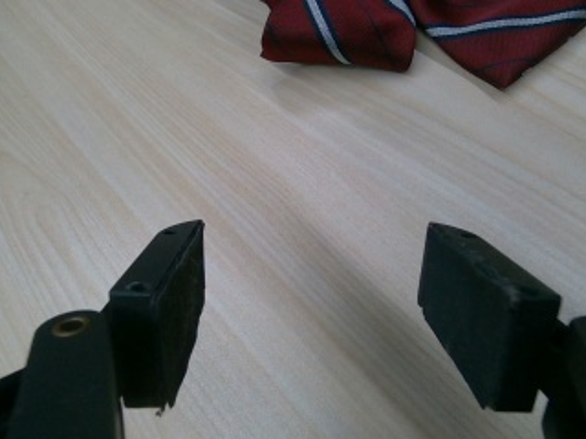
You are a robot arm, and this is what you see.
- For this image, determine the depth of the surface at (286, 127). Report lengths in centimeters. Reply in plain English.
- From where the picture was taken, the surface at (286, 127) is about 18.1 centimeters away.
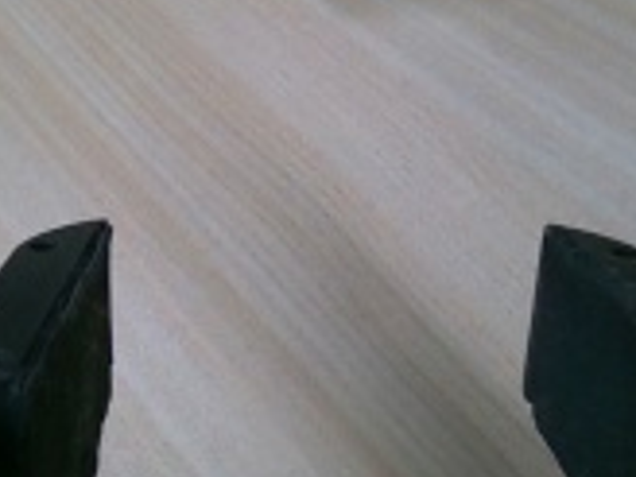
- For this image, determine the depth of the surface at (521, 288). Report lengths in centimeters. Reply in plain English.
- From where the picture was taken, the surface at (521, 288) is about 15.4 centimeters away.
